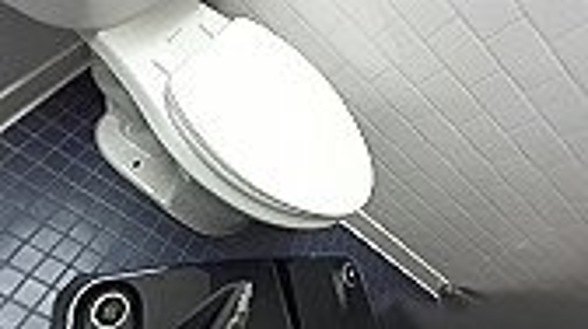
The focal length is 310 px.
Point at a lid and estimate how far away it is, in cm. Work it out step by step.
Position in the image: (257, 106)
Opposite edges: (200, 53), (356, 209)
Span in the image = √((356 − 200)² + (209 − 53)²) = 221 px
Actual span ≈ 40.8 cm
Depth = focal length × actual span / span in the image = 310 × 40.8 / 221 = 57.2 cm
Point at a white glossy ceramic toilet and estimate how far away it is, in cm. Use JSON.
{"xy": [229, 120], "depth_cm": 52.4}
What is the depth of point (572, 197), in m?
0.798
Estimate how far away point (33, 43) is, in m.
0.717
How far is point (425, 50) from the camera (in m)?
0.661
